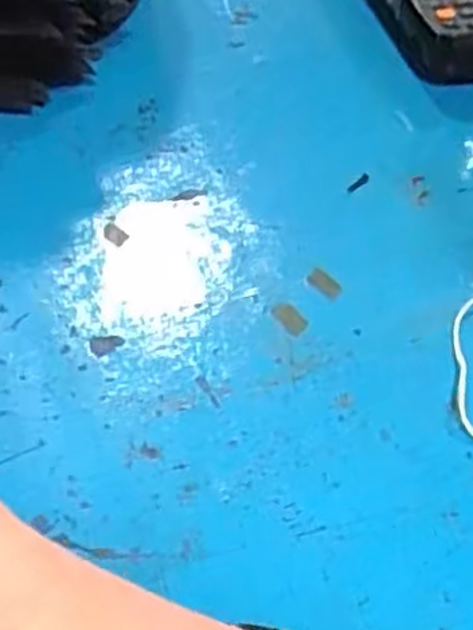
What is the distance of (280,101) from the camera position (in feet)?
1.234

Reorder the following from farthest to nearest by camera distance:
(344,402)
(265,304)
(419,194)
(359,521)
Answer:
1. (419,194)
2. (265,304)
3. (344,402)
4. (359,521)

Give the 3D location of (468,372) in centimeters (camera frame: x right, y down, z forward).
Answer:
(7.8, 2.0, 27.3)

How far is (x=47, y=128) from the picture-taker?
0.365 metres

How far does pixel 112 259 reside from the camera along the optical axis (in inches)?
12.25

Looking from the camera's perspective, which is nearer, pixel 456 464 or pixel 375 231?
pixel 456 464

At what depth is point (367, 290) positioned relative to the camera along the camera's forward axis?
0.988 ft

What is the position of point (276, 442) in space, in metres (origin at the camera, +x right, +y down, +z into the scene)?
(0.013, 0.041, 0.259)

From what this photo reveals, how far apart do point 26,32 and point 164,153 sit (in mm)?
71

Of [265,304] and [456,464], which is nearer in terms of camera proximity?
[456,464]

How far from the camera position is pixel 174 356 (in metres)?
0.281

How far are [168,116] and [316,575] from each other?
22.0 centimetres

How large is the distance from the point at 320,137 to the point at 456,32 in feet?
0.257

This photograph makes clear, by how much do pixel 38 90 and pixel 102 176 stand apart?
0.063 metres

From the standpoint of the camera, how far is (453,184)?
343mm

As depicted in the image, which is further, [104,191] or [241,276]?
[104,191]

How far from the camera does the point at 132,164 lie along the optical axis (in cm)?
34.8

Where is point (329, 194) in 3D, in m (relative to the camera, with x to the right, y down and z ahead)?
(0.037, -0.047, 0.333)

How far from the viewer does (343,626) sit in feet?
0.718

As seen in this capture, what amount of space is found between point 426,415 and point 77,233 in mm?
151

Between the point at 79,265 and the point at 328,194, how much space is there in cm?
10.3

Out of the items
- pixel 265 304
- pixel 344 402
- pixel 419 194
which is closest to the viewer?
pixel 344 402

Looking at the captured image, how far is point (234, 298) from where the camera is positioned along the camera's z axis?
0.981 ft
